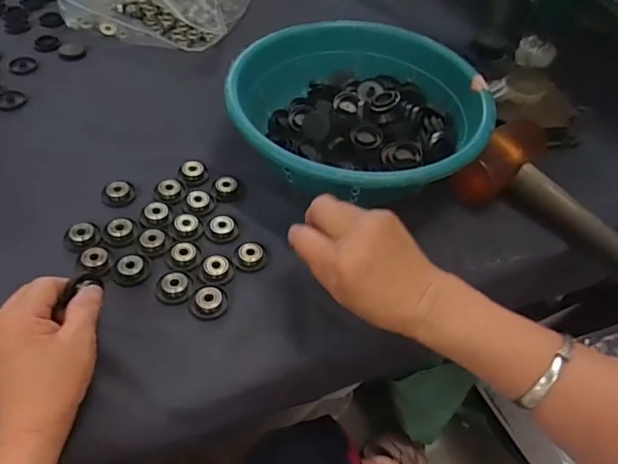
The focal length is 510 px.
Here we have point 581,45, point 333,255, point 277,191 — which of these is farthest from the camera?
point 581,45

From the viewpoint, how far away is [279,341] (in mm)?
422

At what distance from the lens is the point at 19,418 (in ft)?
1.036

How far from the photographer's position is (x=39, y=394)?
323mm

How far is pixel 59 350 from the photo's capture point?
13.38 inches

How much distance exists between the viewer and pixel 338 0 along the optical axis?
2.648 feet

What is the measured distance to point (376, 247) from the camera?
344 mm

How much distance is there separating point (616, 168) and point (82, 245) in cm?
68.0

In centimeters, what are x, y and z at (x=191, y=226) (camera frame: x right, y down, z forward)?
(-11.3, -0.5, 49.2)

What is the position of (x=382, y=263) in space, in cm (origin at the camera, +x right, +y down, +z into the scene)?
(4.9, 2.1, 34.3)

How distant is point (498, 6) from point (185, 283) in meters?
0.519

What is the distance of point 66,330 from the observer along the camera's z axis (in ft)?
1.147

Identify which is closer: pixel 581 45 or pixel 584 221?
pixel 584 221

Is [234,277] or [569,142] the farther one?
[569,142]

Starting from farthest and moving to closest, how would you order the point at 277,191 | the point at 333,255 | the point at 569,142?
the point at 569,142
the point at 277,191
the point at 333,255

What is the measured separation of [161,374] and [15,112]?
0.414 m

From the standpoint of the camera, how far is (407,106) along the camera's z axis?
22.70 inches

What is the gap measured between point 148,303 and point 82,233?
0.103m

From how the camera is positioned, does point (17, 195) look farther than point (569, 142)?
No

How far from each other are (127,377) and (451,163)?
0.316m

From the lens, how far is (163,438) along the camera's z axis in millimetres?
390

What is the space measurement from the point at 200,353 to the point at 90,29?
21.96 inches

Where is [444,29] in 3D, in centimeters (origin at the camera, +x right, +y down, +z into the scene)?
(21.5, -32.0, 81.2)
